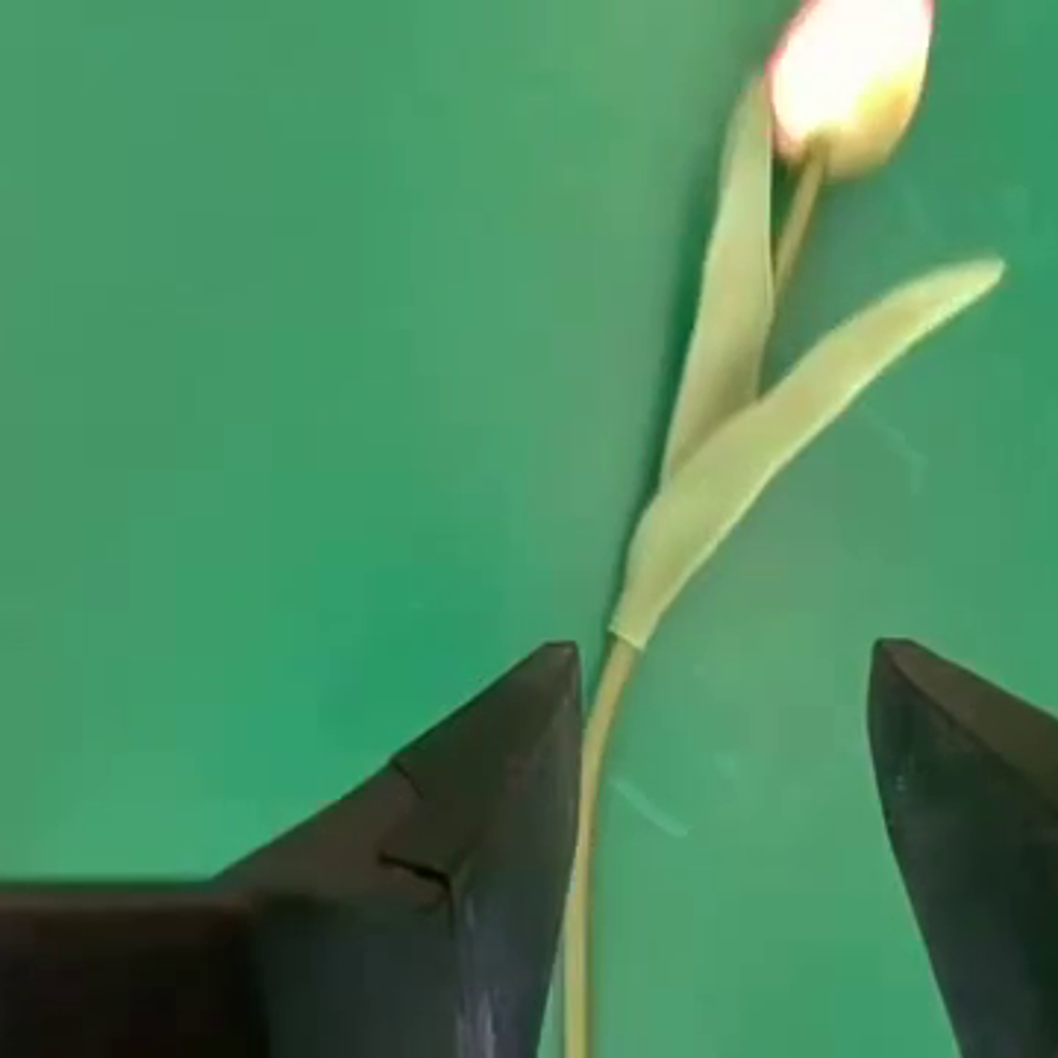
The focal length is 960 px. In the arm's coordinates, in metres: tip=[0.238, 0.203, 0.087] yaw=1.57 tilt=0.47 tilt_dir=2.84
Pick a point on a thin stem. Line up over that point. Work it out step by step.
Thin stem: pixel (624, 656)
Going straight down, the gripper lands at: (628, 650)
Gap right in the picture ≈ 0.000 m
Gap up in the picture ≈ -0.001 m
Picture right, in the arm's axes = (cos(yaw), sin(yaw)) = (cos(1.57), sin(1.57)) = (0.001, 1.000)
Picture up, in the arm's axes = (-sin(yaw), cos(yaw)) = (-1.000, 0.001)
Move = gap right × picture right + gap up × picture up = 0.000 × (0.001, 1.000) + (-0.001) × (-1.000, 0.001) = (0.001, 0.000) m
New position = tip + move = (0.238, 0.203) + (0.001, 0.000) = (0.239, 0.203) m
Length of the move = √(0.001² + 0.000²) = 0.001 m
Lined up before moving (within 0.02 m)? 0.001 < 0.02, so yes
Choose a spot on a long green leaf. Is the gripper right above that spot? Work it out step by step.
Long green leaf: pixel (700, 501)
Going straight down, the gripper lands at: (628, 650)
Gap right in the picture ≈ 0.015 m
Gap up in the picture ≈ 0.031 m
Picture right, in the arm's axes = (cos(yaw), sin(yaw)) = (cos(1.57), sin(1.57)) = (0.001, 1.000)
Picture up, in the arm's axes = (-sin(yaw), cos(yaw)) = (-1.000, 0.001)
Move = gap right × picture right + gap up × picture up = 0.015 × (0.001, 1.000) + 0.031 × (-1.000, 0.001) = (-0.031, 0.015) m
New position = tip + move = (0.238, 0.203) + (-0.031, 0.015) = (0.207, 0.218) m
Length of the move = √((-0.031)² + 0.015²) = 0.034 m
Lined up (within 0.02 m)? 0.034 ≥ 0.02, so no
